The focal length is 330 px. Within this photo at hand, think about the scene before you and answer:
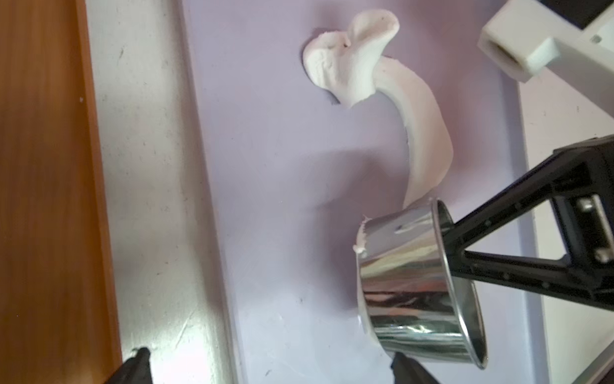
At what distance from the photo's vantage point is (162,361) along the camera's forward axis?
0.135 m

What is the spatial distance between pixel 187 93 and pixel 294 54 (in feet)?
0.207

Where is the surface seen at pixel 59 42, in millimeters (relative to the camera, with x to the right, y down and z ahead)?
(-92, -52, 113)

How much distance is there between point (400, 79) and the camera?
0.215m

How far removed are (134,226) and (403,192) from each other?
6.28 inches

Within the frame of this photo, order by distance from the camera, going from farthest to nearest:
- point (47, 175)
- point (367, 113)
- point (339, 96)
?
point (367, 113) → point (339, 96) → point (47, 175)

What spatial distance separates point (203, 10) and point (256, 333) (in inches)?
5.63

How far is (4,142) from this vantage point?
0.338 feet

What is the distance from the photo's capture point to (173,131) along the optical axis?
0.139m

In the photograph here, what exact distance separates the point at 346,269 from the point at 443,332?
2.26 inches

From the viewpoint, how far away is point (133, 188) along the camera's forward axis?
0.129 m

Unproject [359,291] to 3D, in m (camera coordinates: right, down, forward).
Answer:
(0.024, 0.044, 0.162)

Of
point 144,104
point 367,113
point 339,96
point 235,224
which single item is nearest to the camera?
point 144,104

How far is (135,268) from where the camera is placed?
0.129m

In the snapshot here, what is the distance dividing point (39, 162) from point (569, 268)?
0.747 ft

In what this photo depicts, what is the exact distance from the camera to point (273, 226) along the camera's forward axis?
165 mm

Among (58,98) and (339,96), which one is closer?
(58,98)

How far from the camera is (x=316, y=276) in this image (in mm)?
179

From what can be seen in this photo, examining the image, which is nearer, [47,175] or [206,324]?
[47,175]

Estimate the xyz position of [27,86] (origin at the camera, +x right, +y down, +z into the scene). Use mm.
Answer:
(-100, -35, 107)

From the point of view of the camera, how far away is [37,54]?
0.109 metres

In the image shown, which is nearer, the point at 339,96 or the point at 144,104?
the point at 144,104

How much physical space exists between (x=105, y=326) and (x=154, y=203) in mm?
48
